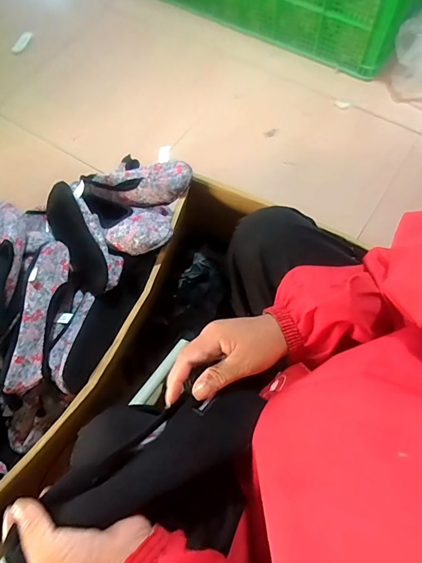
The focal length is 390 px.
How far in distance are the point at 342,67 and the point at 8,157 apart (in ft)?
3.713

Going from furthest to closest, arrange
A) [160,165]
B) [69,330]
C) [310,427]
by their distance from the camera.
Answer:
[160,165] → [69,330] → [310,427]

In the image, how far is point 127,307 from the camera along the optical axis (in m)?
0.722

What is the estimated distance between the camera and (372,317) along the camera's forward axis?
40.0 centimetres

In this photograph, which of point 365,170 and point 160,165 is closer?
point 160,165

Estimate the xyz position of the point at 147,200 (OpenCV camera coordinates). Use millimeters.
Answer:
(-122, -158, 756)

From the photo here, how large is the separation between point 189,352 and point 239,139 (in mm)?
1096

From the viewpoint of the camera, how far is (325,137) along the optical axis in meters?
1.258

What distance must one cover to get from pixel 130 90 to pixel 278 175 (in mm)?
659

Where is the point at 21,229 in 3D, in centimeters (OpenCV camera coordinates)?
(-34.4, -9.5, 70.7)

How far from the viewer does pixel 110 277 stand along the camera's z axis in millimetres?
680

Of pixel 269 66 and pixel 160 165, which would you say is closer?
pixel 160 165

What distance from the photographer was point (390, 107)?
1191 millimetres

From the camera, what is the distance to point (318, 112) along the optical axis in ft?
4.065

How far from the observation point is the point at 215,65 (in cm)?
130.0

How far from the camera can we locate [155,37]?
1.388 metres

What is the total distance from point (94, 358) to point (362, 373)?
19.48 inches

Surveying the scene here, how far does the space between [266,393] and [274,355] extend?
0.469 feet

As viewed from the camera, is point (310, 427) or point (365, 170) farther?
point (365, 170)

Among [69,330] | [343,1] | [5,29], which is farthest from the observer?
[5,29]

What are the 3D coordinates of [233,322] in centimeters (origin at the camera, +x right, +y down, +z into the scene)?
(2.3, 4.2, 39.5)

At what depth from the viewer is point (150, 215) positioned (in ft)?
2.341

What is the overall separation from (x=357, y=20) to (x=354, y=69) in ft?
0.425
